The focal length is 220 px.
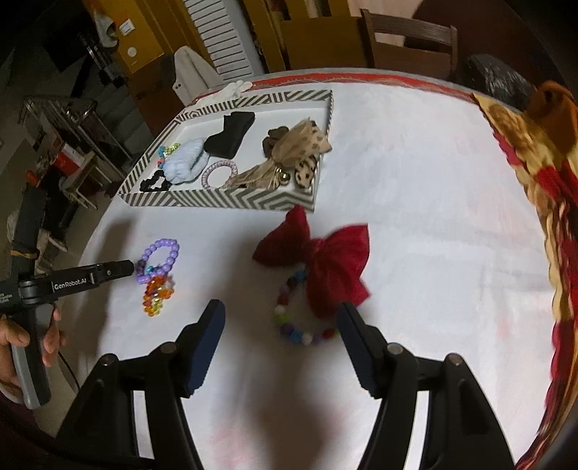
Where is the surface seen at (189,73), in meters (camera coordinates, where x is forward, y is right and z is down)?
(0.710, -0.406, -0.789)

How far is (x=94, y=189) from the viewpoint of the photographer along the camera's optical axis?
2.186 metres

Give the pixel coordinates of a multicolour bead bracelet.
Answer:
(300, 318)

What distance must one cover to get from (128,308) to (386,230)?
317 mm

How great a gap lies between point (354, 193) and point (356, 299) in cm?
12.3

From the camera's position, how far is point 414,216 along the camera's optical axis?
196 millimetres

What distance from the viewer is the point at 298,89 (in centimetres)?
37.9

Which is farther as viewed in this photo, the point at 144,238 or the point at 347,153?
the point at 144,238

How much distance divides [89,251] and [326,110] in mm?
512

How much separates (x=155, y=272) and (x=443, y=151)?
40.4 centimetres

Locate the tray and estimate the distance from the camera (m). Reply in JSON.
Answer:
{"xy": [217, 199], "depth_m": 0.241}

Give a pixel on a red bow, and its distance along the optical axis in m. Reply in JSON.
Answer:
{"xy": [322, 257], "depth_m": 0.179}

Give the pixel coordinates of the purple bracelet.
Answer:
(161, 255)

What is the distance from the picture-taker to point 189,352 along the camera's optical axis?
0.239ft

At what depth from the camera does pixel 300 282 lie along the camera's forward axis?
19.4 cm

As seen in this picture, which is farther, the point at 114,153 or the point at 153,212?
the point at 114,153

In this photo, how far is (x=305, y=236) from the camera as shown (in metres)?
0.193

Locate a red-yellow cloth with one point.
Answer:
(535,181)

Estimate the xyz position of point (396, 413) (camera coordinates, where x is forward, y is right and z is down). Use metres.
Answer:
(0.043, 0.034, 0.047)

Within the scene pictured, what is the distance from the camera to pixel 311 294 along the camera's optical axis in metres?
0.174

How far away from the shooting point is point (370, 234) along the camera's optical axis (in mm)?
200

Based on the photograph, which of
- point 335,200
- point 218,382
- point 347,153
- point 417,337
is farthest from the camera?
point 347,153
